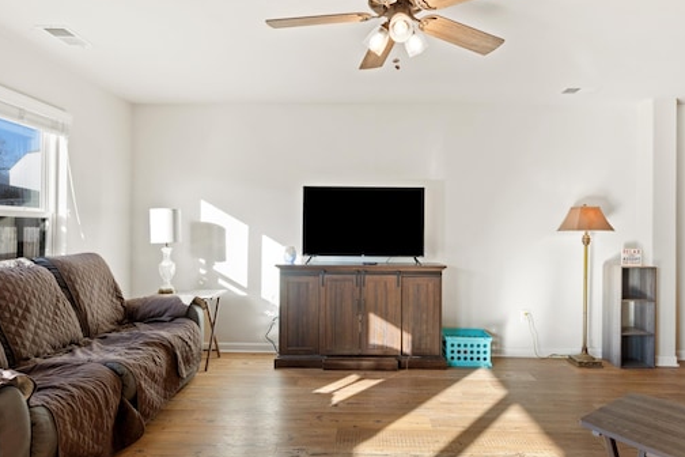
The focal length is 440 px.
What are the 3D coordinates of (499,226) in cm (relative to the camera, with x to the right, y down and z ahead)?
(156, -2, 436)

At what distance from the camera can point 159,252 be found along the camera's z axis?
4543mm

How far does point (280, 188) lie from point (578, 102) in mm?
3001

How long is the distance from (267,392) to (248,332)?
120 cm

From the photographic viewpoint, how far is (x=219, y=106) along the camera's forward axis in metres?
4.49

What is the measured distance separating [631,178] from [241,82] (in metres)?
3.82

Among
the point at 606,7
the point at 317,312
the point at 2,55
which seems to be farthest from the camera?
the point at 317,312

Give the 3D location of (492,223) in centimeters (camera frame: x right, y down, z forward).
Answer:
(150, -5, 436)

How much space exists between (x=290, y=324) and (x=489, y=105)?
2.86 m

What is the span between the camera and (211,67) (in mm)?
3437

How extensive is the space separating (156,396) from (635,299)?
404 cm

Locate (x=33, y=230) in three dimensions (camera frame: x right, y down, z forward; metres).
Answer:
(-2.35, 0.02, 3.42)

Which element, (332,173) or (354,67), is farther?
(332,173)

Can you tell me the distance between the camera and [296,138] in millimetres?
4445

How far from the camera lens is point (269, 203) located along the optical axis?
4.44 m

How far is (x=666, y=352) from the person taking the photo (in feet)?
13.2

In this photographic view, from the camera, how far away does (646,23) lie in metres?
2.56

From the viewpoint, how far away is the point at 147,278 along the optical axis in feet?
14.9

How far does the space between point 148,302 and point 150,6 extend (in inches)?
86.8

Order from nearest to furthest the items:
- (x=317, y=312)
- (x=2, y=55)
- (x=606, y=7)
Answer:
1. (x=606, y=7)
2. (x=2, y=55)
3. (x=317, y=312)

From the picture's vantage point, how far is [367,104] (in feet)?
14.4

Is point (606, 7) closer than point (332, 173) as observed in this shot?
Yes
